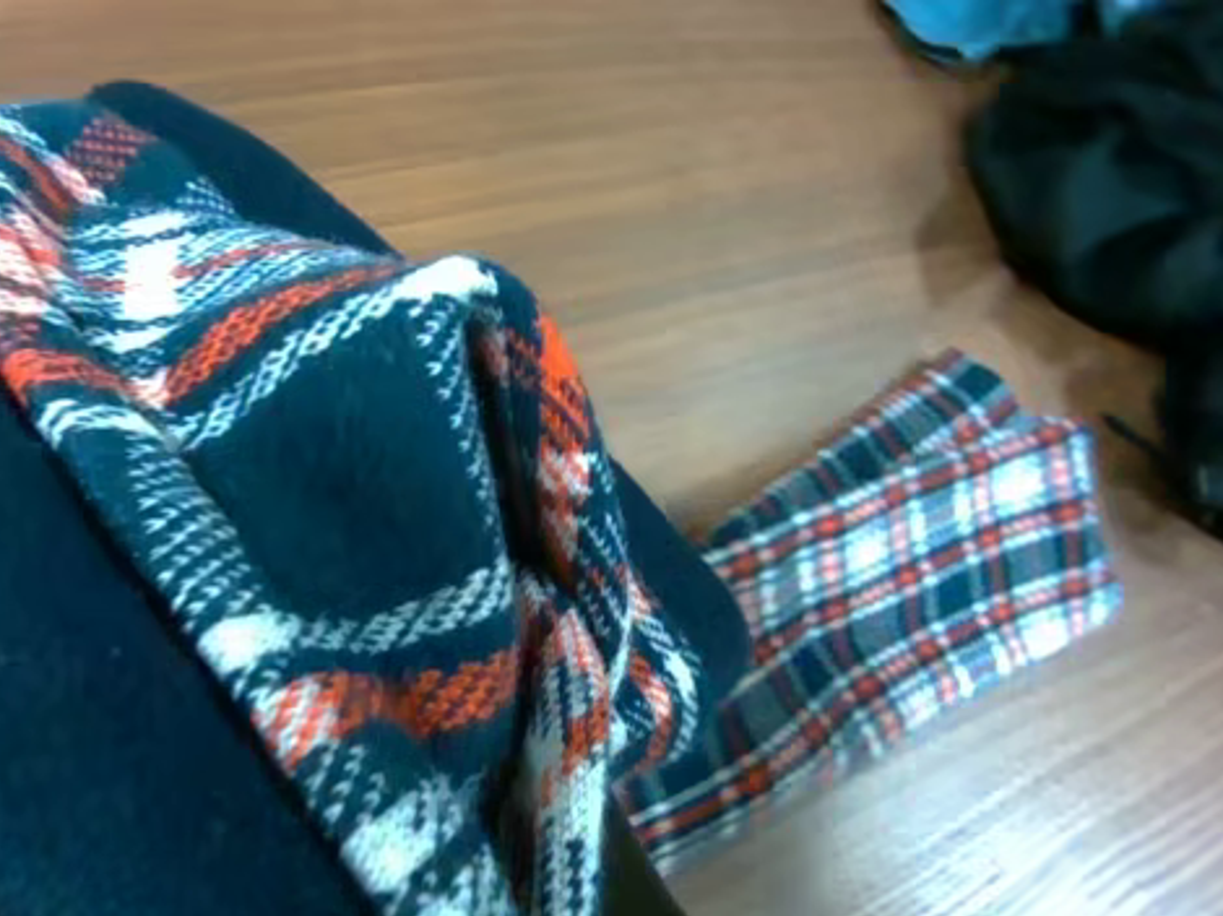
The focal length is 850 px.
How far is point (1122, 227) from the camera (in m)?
0.433
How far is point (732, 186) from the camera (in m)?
0.438
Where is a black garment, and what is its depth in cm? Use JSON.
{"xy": [1151, 139], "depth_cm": 44.4}
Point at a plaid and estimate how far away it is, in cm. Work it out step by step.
Location: (912, 568)
Opposite edges: (776, 485), (917, 728)
Span in pixels = sqrt((917 - 776)^2 + (728 - 485)^2) = 281 px
Real span ≈ 11.9 cm
Distance = focal length * real span / span in pixels = 850 * 11.9 / 281 = 36.0 cm
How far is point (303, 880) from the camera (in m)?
0.068
